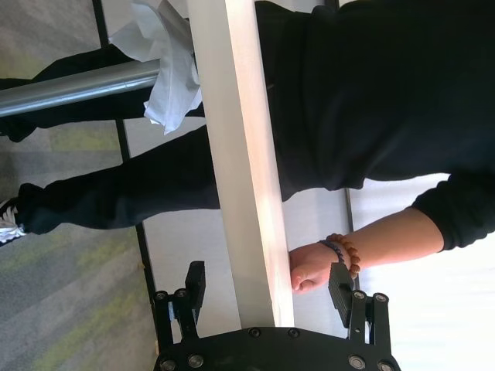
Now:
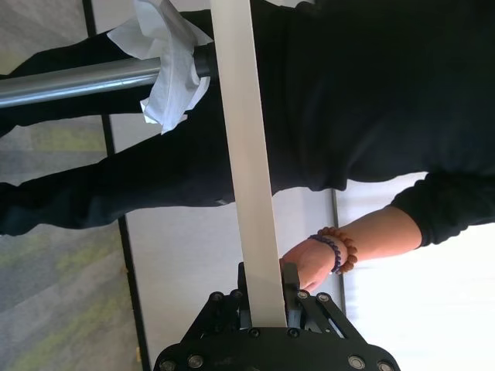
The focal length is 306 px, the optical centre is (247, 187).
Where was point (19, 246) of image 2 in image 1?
[42, 243]
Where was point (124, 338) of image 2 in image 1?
[143, 332]
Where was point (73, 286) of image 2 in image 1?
[93, 282]
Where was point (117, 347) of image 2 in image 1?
[137, 340]
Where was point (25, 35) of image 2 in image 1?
[40, 39]
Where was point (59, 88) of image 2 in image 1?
[87, 90]
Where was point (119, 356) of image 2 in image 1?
[139, 349]
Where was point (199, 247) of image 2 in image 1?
[213, 242]
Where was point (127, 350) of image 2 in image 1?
[146, 343]
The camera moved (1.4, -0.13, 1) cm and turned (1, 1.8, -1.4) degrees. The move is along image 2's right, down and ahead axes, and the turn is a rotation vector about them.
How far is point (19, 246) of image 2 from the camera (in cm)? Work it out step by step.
Same point in image 1: (42, 243)
Lens distortion: small
With the camera's turn undone = (42, 243) rotated by (-1, -1.8, 1.4) degrees = (26, 245)
Parallax in x = 26 − 19 = 7 px, too small to triangulate
Estimated depth ≈ 92.4 cm
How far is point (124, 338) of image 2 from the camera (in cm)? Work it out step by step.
Same point in image 1: (143, 332)
Lens distortion: small
With the camera's turn undone = (143, 332) rotated by (-1, -1.8, 1.4) degrees = (128, 338)
Parallax in x = 128 − 124 = 4 px, too small to triangulate
Estimated depth ≈ 139.8 cm
